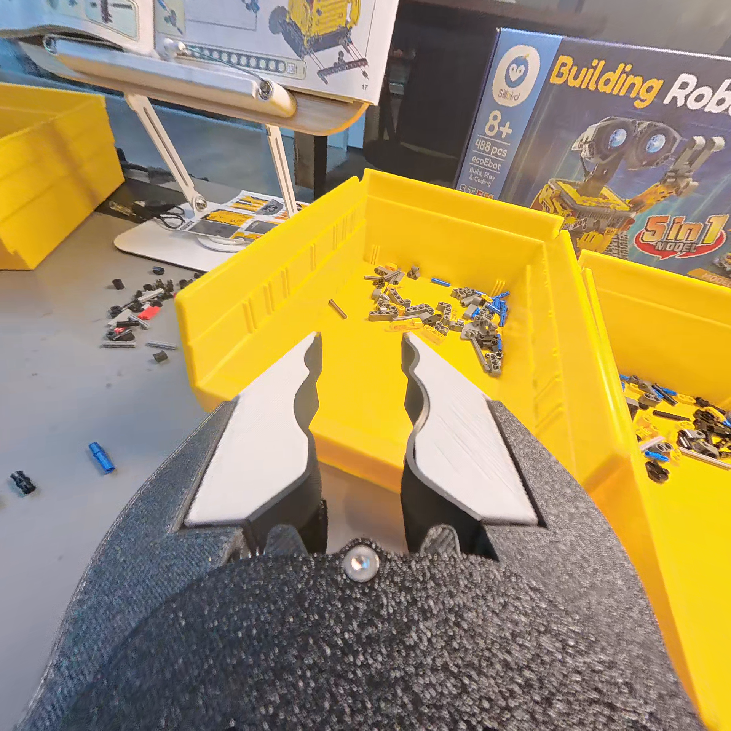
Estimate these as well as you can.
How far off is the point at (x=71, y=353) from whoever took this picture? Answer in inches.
Looks like 9.6 inches.

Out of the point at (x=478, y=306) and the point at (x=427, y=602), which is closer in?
Closer: the point at (x=427, y=602)

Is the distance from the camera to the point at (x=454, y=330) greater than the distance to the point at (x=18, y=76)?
No.

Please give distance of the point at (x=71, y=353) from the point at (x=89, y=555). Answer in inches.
About 6.5 inches apart.

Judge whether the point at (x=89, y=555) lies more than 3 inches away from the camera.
Yes.

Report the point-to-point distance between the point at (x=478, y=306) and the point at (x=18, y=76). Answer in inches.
It comes to 256.1 inches.

